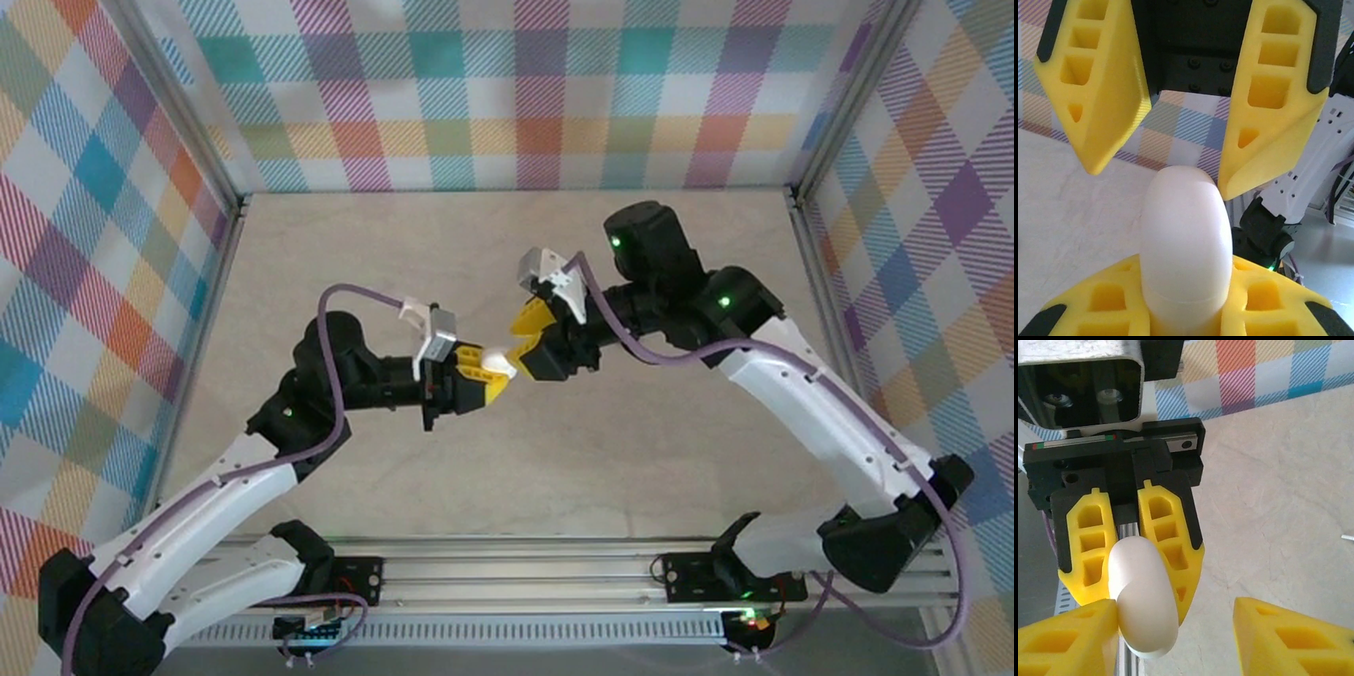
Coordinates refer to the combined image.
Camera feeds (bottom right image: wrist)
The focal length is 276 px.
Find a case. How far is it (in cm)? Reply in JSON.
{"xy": [1144, 595], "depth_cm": 8.9}
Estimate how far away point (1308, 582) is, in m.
0.410
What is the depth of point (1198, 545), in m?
0.125
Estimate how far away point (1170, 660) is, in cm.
39.1
